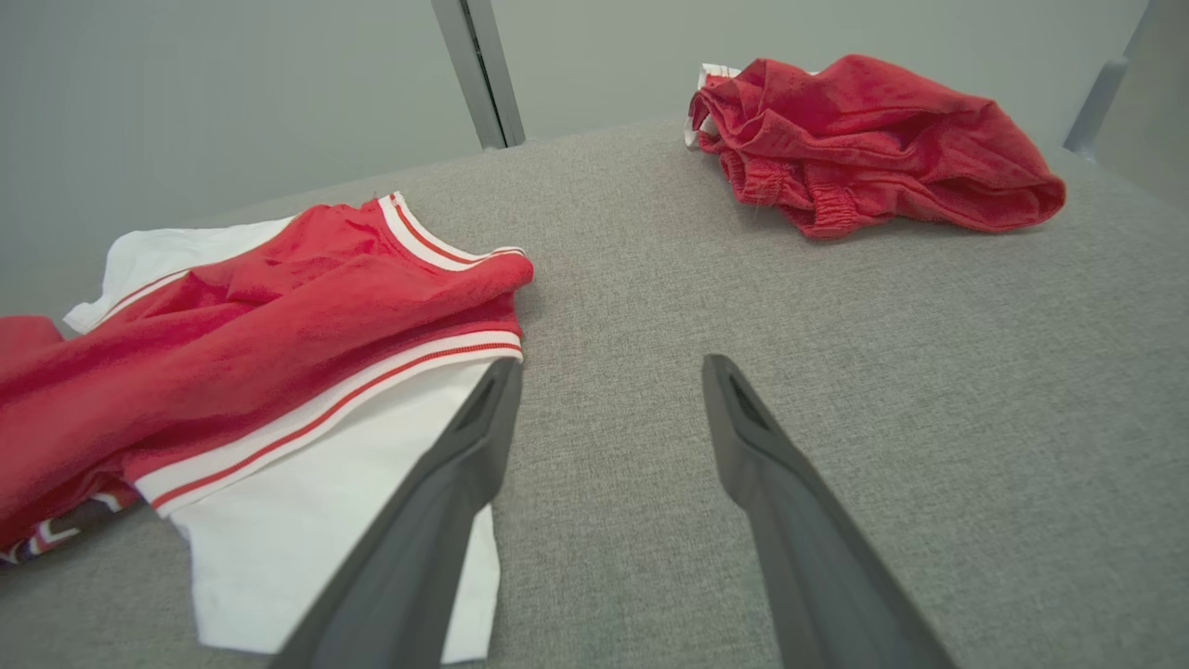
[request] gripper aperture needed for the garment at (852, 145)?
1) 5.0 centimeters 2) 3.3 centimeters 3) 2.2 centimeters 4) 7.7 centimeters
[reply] 4)
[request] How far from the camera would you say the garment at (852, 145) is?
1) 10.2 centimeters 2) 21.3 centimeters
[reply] 2)
